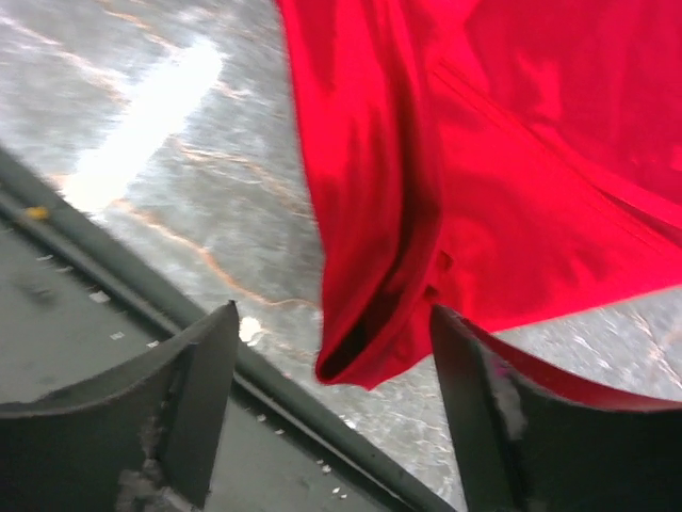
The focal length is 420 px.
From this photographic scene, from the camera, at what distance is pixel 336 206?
0.174m

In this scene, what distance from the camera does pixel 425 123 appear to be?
164 mm

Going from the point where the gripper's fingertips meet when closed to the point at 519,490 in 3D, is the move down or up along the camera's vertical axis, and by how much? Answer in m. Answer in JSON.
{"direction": "down", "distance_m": 0.024}

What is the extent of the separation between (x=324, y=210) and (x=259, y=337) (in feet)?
0.212

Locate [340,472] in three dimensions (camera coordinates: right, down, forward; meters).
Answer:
(0.001, 0.110, 0.213)

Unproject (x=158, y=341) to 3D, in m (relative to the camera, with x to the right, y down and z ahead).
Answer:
(-0.079, 0.037, 0.182)

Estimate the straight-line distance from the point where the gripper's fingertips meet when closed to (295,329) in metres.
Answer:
0.046

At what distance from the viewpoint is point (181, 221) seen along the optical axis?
0.172 m

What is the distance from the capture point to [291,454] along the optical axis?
205mm

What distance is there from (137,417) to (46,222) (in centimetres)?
12.8

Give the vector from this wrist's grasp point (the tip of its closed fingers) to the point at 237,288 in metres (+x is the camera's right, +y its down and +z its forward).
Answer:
(-0.042, -0.007, 0.033)

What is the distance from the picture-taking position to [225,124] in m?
0.165

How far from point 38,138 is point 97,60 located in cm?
3.7

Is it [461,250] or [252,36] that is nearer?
[252,36]

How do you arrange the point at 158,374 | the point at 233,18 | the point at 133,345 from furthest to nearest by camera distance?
the point at 133,345
the point at 233,18
the point at 158,374

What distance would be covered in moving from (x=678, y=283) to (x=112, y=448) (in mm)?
238

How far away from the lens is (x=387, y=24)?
6.17 inches

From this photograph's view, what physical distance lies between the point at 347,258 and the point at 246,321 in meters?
0.054

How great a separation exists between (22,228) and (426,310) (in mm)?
171

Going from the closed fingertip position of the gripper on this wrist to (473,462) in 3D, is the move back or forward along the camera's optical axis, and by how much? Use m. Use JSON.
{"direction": "back", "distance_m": 0.044}

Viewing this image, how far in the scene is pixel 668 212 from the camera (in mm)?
198

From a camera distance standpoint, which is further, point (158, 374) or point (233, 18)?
point (233, 18)

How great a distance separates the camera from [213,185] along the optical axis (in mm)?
170

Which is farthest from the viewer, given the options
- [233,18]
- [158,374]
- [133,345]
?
[133,345]

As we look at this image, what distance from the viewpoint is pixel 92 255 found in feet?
0.559

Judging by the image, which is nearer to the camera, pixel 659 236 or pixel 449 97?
pixel 449 97

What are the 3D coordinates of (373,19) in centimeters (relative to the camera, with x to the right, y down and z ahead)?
(1.3, -9.0, 15.7)
